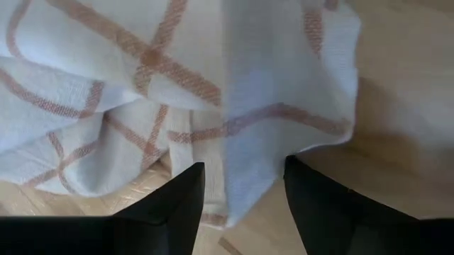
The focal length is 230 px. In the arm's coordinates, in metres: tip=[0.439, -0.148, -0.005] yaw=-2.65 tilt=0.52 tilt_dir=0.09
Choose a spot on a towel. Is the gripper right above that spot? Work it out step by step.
Towel: pixel (284, 106)
Where the gripper would land: (249, 169)
Error right in the image ≈ 0.017 m
Error up in the image ≈ 0.030 m
Image right, in the arm's axes = (cos(yaw), sin(yaw)) = (cos(-2.65), sin(-2.65)) = (-0.882, -0.472)
Image up, in the arm's axes = (-sin(yaw), cos(yaw)) = (0.472, -0.882)
Move = error right * image right + error up * image up = 0.017 * (-0.882, -0.472) + 0.030 * (0.472, -0.882) = (-0.001, -0.034) m
Goal = tip + move = (0.439, -0.148) + (-0.001, -0.034) = (0.438, -0.182) m
Length of the move = sqrt((-0.001)^2 + (-0.034)^2) = 0.034 m
Lined up (within 0.02 m)? 0.034 >= 0.02, so no
